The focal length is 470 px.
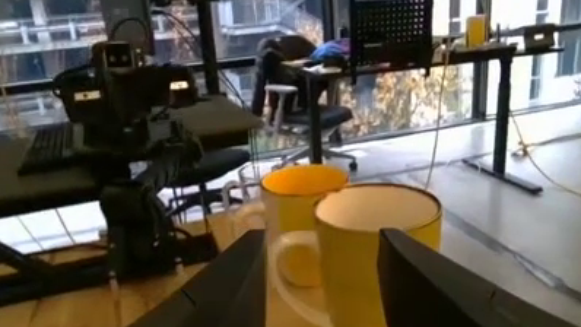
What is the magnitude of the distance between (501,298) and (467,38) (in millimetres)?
3277

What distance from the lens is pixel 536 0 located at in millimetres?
4857

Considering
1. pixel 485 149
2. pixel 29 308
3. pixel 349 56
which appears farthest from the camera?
pixel 485 149

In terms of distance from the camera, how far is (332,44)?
303.6 centimetres

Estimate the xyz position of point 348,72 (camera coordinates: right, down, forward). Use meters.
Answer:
(0.309, -0.490, 2.555)

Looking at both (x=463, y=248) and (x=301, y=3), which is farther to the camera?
(x=301, y=3)

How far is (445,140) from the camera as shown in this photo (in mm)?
4358

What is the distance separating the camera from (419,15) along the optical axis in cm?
258.6

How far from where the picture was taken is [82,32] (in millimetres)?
3605

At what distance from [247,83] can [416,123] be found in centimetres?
171.0

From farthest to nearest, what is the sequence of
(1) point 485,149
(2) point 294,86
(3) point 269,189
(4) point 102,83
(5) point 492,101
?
1. (5) point 492,101
2. (1) point 485,149
3. (2) point 294,86
4. (4) point 102,83
5. (3) point 269,189

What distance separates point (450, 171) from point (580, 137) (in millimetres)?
1455

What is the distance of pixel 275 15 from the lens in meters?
4.138

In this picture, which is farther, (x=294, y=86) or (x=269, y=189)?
(x=294, y=86)

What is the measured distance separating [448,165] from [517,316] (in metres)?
3.894

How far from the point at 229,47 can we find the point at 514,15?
2.941 m

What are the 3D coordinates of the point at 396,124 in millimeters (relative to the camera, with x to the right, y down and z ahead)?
(1008, -369, 4540)

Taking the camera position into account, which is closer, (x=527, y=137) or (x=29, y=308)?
(x=29, y=308)

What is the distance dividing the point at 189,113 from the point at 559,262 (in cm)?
199.4

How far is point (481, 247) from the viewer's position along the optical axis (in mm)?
2566

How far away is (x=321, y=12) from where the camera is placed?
4257 millimetres

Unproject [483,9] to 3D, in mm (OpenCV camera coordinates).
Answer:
(1915, -1527, 4712)

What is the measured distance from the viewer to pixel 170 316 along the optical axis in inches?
2.58
